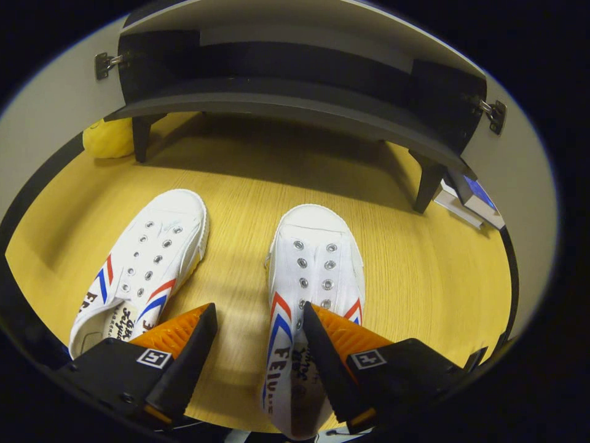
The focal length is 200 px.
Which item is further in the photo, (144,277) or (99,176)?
(99,176)

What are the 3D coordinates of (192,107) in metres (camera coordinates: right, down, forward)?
(-0.098, -0.135, 0.148)

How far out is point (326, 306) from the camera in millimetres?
135

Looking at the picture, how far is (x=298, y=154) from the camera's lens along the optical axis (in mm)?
296

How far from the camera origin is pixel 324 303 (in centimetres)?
13.7

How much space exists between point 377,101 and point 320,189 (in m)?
0.216

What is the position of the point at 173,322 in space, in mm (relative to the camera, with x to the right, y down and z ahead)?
(-75, 74, 92)

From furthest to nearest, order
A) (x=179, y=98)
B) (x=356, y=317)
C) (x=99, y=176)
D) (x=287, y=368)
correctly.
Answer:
(x=99, y=176), (x=179, y=98), (x=356, y=317), (x=287, y=368)

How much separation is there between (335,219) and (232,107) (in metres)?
0.159

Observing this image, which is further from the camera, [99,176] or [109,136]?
[99,176]

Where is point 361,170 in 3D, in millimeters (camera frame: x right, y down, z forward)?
(112, -95, 303)

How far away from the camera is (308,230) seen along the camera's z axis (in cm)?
17.1

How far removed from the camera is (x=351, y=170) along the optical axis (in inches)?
11.65

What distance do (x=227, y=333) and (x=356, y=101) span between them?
0.334 m

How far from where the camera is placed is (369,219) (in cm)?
23.8

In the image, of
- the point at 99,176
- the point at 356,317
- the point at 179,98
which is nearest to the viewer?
the point at 356,317

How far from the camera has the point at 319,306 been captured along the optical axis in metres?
0.133

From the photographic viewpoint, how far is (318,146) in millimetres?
323

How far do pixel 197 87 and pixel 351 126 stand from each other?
22.1cm

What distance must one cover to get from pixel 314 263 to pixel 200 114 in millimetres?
452

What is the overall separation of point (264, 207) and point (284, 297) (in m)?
0.122

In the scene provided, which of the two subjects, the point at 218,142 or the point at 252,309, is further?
the point at 218,142

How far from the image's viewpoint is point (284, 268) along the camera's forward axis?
14.3cm
